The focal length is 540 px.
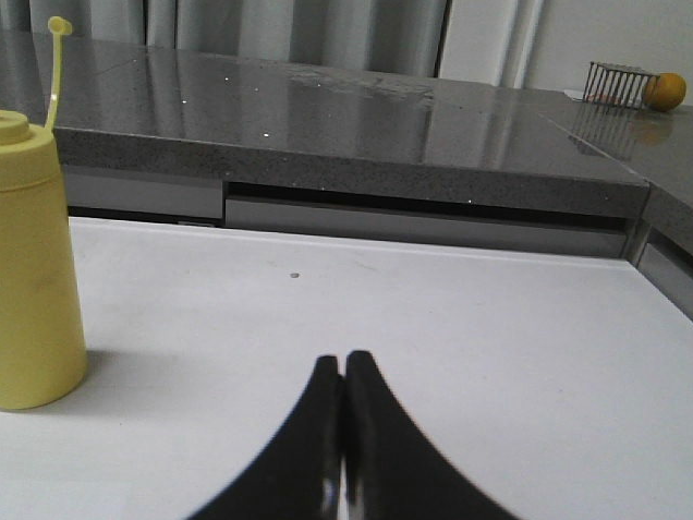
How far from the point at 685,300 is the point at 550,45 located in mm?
717

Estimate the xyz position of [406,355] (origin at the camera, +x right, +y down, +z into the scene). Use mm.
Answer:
(48, 75, 424)

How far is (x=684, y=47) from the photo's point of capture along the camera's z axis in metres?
1.084

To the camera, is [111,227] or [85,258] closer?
[85,258]

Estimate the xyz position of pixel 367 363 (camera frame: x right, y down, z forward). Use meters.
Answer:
(0.004, 0.021, 0.109)

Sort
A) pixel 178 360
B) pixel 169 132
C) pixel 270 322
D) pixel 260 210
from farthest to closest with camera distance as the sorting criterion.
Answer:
pixel 260 210 → pixel 169 132 → pixel 270 322 → pixel 178 360

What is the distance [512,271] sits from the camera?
22.46 inches

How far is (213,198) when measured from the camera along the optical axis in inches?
22.82

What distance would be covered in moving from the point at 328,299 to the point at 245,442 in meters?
0.176

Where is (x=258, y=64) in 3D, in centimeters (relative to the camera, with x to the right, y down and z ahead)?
(-16.4, -36.5, 100.1)

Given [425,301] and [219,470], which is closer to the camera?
[219,470]

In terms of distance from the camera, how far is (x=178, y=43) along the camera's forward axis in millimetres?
1060

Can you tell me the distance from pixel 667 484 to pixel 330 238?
373 millimetres

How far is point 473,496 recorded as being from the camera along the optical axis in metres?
0.067

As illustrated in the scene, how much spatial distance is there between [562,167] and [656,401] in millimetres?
283

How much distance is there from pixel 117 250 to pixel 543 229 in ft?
1.489

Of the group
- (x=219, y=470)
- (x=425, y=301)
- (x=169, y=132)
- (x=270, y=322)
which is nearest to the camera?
(x=219, y=470)

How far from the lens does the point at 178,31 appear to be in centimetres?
105.3

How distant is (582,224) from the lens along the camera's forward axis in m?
0.621

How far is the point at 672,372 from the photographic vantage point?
17.51 inches

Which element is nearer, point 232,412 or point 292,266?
point 232,412

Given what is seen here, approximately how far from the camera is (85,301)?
0.441 meters

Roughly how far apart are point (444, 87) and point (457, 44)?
0.454 ft
